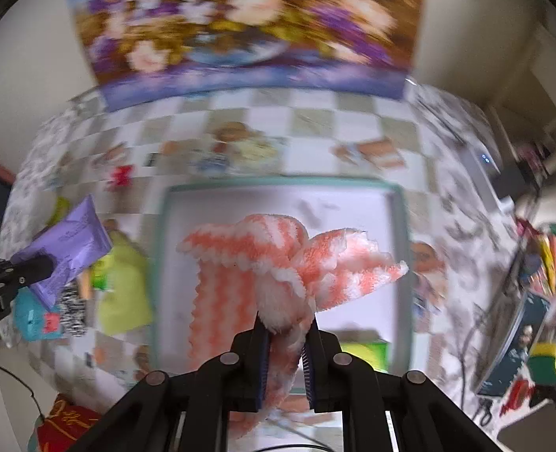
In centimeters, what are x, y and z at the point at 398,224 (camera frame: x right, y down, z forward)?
(14.5, -0.4, 26.8)

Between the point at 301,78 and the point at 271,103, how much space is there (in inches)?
2.66

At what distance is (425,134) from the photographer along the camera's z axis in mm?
314

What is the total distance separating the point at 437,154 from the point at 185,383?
1.316 feet

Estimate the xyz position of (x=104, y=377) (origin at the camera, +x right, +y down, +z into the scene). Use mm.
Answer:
(-269, 223, 243)

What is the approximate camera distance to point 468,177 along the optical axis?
290 millimetres

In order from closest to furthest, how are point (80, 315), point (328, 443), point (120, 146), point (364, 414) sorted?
point (364, 414), point (328, 443), point (80, 315), point (120, 146)

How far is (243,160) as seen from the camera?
1.055ft

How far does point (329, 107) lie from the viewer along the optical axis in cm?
33.9

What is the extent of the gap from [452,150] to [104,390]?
67.2 centimetres

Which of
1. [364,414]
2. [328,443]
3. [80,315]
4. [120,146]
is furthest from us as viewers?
[120,146]

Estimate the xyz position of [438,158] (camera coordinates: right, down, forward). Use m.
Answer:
(0.243, -0.110, 0.301)

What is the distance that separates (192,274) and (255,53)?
1.121ft

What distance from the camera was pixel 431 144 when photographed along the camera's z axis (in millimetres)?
309

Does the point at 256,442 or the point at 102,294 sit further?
the point at 102,294

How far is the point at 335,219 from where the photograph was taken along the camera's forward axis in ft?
0.93

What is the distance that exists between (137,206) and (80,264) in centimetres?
16.7

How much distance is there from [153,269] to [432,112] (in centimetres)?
49.3

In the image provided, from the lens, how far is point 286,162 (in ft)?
1.03

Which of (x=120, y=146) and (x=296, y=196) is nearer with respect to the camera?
(x=296, y=196)

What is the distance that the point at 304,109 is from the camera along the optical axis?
0.34 meters

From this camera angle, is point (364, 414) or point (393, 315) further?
point (393, 315)

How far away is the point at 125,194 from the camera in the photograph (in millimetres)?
330
